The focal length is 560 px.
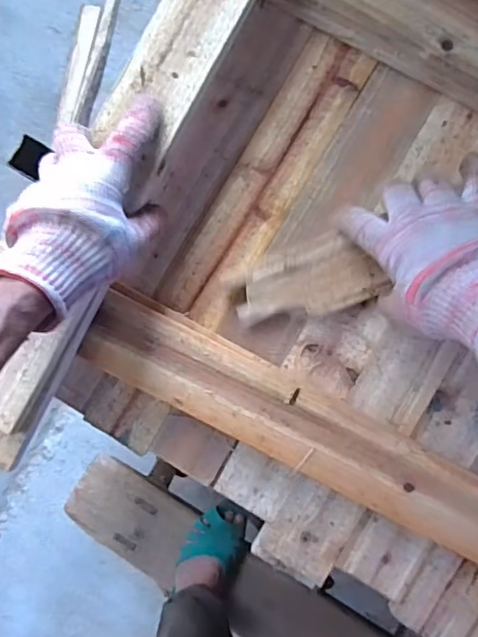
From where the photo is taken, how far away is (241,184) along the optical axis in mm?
486

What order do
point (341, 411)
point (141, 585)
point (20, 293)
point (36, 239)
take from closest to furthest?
point (20, 293) < point (36, 239) < point (341, 411) < point (141, 585)

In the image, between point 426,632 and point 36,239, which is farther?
point 426,632

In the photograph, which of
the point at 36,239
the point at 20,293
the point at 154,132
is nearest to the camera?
the point at 20,293

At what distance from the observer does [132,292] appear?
463 mm

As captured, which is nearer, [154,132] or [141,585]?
[154,132]

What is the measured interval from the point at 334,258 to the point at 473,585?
0.970 ft

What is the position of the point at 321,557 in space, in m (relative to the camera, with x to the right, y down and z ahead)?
(0.070, 0.201, 0.477)

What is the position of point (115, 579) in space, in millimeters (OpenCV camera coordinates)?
(-332, 696, 1510)

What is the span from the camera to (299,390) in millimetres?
452

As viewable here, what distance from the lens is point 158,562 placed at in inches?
42.31

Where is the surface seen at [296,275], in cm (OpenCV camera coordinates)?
(4.7, -3.6, 46.1)

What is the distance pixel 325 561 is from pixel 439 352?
0.200 meters

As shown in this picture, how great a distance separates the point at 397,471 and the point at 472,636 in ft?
0.537

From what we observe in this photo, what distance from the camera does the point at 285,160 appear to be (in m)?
0.485

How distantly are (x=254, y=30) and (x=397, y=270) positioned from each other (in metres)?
0.257

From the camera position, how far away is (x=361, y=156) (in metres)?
0.484

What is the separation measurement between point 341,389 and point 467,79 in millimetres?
278

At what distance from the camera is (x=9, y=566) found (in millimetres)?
1578

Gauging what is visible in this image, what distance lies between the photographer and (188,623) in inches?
32.18

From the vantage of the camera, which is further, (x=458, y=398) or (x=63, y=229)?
(x=458, y=398)

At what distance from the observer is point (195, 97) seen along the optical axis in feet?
1.388

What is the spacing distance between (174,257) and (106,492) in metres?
0.730
